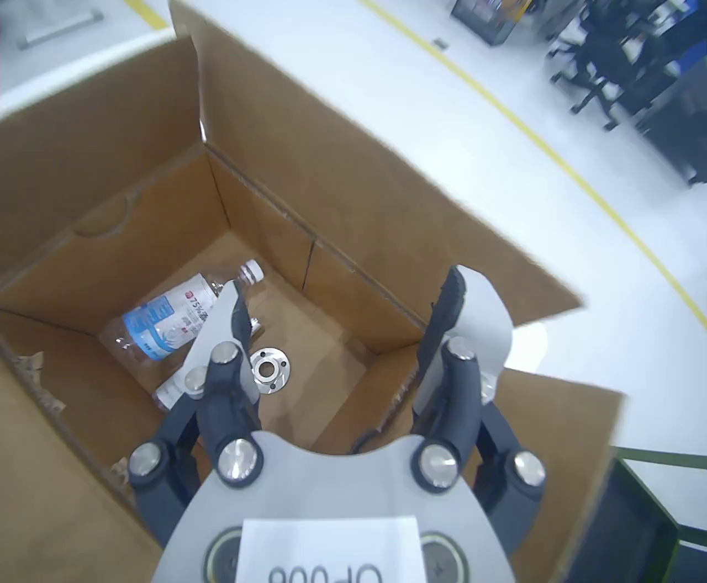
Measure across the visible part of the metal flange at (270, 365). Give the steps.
Real span ≈ 5.7 cm
Edges: (265, 347), (278, 390)
Apparent span = √((278 − 265)² + (390 − 347)²) = 45 px
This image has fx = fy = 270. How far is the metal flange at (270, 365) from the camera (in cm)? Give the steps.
Distance from the camera = focal length × real span ÷ apparent span = 270 × 5.7 ÷ 45 = 34.2 cm
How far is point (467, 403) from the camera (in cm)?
6.9
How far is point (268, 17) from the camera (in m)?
1.554
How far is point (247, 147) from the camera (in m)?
0.214
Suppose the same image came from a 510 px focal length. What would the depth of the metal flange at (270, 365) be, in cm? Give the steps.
Distance from the camera = focal length × real span ÷ apparent span = 510 × 5.7 ÷ 45 = 64.6 cm
